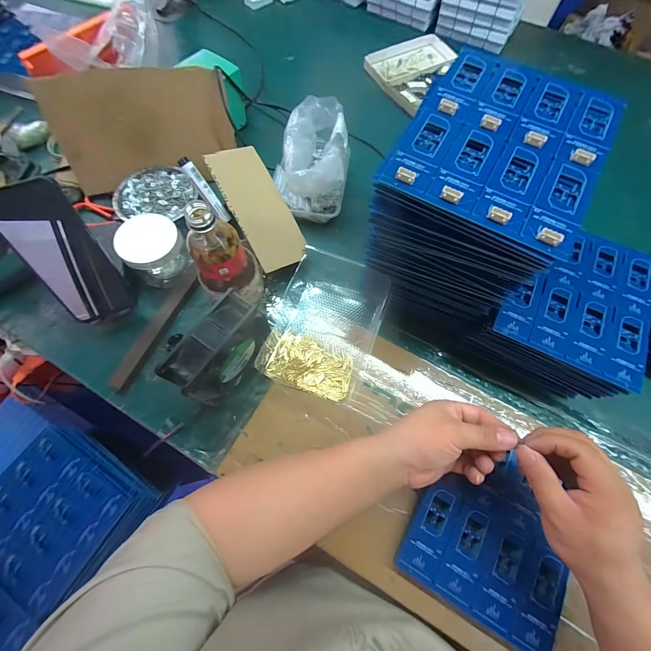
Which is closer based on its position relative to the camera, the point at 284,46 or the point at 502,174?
the point at 502,174

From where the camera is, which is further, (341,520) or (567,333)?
(567,333)

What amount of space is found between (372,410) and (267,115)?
600 mm

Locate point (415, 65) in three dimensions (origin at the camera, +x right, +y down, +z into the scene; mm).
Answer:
(200, -575, 669)

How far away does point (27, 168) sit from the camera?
0.512 metres

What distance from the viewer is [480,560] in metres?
0.325

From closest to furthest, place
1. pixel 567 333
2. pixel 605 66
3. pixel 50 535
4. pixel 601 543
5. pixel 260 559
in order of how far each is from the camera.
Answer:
1. pixel 601 543
2. pixel 260 559
3. pixel 567 333
4. pixel 50 535
5. pixel 605 66

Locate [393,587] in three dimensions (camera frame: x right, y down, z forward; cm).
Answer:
(7.3, 28.3, 32.6)

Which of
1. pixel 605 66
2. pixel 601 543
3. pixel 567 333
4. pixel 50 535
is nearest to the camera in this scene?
pixel 601 543

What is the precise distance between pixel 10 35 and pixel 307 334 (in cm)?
83.6

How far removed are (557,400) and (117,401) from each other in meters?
0.586

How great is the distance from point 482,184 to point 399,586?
41.3 cm

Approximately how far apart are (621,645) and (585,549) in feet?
0.250

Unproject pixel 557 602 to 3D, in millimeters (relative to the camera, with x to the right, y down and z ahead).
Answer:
(238, 284, 310)

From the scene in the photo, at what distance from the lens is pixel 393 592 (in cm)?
32.4

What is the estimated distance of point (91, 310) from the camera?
1.292ft

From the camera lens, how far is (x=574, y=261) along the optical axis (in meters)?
0.385

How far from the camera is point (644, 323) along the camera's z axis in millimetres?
353

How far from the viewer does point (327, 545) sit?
34.8 cm

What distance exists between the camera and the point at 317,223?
0.505 metres

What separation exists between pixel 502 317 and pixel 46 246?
20.84 inches

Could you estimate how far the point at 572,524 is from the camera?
25.2cm

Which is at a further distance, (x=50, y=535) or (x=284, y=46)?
(x=284, y=46)
